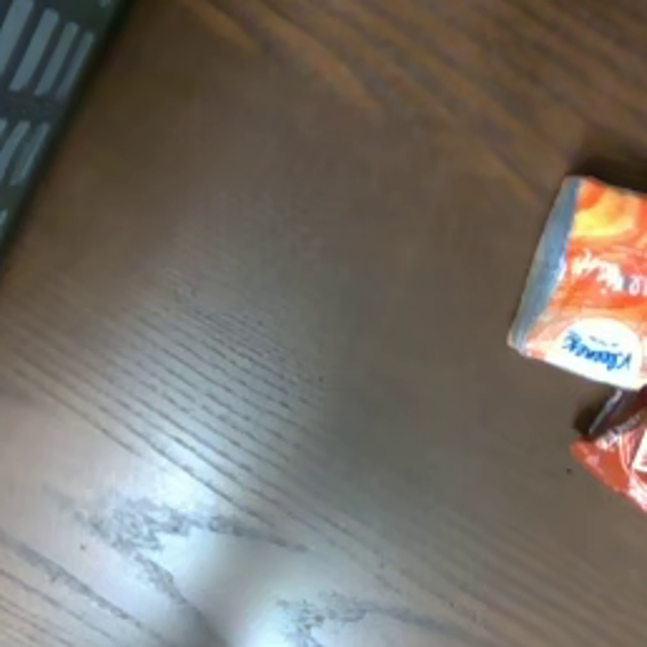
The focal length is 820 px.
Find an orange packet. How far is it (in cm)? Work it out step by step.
Pixel: (618, 244)
Opposite edges: (573, 373), (636, 193)
Size in pixels = √((636 − 573)² + (373 − 193)²) = 191 px
Actual size ≈ 7.2 cm
Distance = focal length × actual size ÷ size in pixels = 820 × 7.2 ÷ 191 = 30.9 cm
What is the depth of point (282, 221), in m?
0.35
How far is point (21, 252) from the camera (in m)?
0.36
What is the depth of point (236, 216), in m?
0.35
